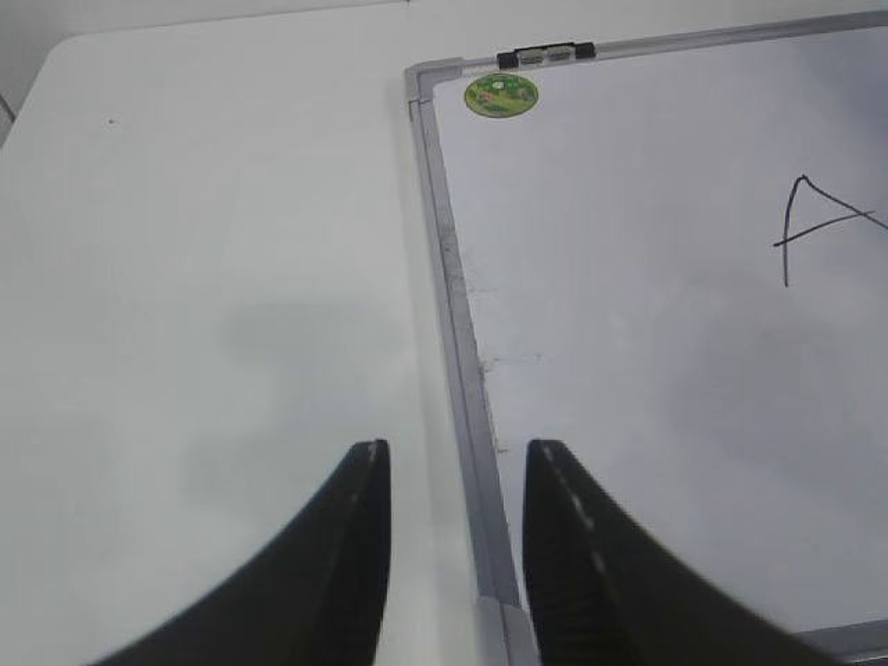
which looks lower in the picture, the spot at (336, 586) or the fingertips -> In the picture, the spot at (336, 586) appears lower than the fingertips.
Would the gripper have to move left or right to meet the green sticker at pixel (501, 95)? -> Right, judging by the image.
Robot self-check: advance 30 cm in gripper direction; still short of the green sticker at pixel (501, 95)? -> yes
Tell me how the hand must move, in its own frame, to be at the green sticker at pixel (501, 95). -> You'd move 3.7 cm right, 4.2 cm up and 43.8 cm forward.
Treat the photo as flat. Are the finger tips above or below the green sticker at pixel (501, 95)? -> In the photo, the finger tips are below the green sticker at pixel (501, 95).
